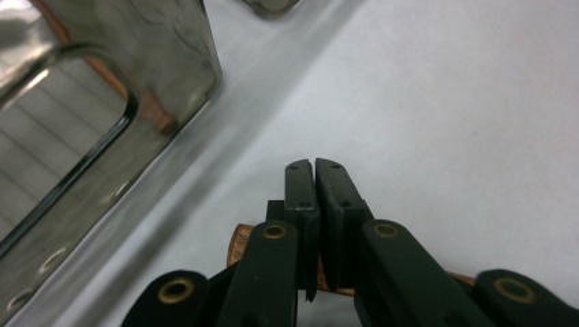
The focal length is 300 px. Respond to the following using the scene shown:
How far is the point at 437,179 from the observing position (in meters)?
0.117

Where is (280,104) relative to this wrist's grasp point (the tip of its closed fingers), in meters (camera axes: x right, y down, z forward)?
(-0.013, -0.032, 0.007)

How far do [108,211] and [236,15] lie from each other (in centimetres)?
9.6

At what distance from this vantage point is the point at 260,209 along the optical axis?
110 millimetres

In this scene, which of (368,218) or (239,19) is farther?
(239,19)

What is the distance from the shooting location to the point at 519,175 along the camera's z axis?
0.119 m

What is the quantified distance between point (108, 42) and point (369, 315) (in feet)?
0.270

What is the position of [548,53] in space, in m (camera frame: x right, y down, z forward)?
(0.119, -0.051, 0.135)

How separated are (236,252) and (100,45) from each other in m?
0.071

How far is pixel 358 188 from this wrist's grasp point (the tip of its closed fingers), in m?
0.017

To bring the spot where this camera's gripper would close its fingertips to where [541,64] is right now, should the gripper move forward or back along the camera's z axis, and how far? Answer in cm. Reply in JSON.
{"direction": "forward", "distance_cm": 2.0}

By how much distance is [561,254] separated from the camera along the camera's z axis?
0.367 ft

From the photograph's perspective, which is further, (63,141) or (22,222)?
(63,141)

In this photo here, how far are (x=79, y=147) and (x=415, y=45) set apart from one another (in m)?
0.144

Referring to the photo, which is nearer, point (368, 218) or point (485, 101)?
point (368, 218)

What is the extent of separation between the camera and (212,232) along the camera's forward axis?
107mm

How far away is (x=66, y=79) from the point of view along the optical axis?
0.115 metres

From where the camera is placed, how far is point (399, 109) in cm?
12.3

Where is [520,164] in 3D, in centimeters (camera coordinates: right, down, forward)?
(9.5, 0.0, 12.0)

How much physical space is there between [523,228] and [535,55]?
0.081 metres

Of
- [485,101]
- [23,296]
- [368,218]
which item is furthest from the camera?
[485,101]

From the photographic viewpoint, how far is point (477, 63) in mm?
131

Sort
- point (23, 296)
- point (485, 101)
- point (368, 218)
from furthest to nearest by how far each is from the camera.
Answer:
point (485, 101)
point (23, 296)
point (368, 218)

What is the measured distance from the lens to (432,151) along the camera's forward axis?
0.119m

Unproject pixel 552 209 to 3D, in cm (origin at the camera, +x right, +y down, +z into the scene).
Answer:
(10.4, 1.8, 11.6)

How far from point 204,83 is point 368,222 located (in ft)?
0.249

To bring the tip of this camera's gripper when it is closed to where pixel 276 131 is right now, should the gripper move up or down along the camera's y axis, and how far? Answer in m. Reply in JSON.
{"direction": "up", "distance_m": 0.020}
